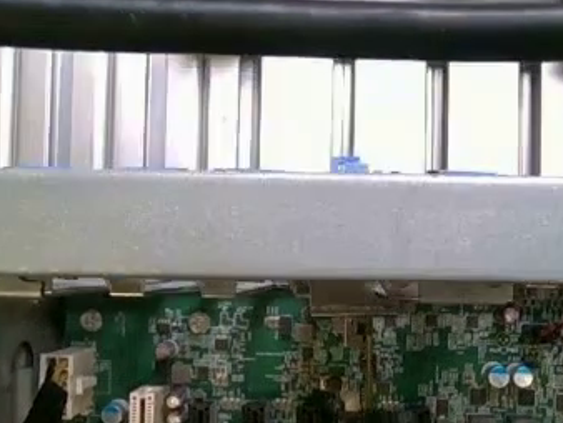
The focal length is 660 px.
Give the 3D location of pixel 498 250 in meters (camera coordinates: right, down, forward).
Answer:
(0.034, 0.006, 0.098)

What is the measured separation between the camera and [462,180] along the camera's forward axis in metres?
0.100

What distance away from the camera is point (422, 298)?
13.9cm

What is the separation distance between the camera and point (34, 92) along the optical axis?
28.4cm

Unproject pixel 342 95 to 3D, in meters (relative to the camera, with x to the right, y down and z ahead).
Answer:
(0.026, -0.048, 0.278)

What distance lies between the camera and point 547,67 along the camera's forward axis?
27.5 cm

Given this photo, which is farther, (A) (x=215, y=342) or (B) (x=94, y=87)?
(B) (x=94, y=87)

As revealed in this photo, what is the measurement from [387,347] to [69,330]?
12.3 centimetres

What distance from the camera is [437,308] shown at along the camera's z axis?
0.247 m

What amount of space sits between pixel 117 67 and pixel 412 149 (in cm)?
12.7

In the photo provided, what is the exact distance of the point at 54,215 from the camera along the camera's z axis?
10.4 cm

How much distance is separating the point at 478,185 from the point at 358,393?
0.163 m

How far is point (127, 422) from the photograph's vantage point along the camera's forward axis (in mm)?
249

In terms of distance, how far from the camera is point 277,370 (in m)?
0.250

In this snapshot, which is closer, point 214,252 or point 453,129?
point 214,252

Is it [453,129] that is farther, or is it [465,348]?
[453,129]

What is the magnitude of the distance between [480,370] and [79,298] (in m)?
0.157
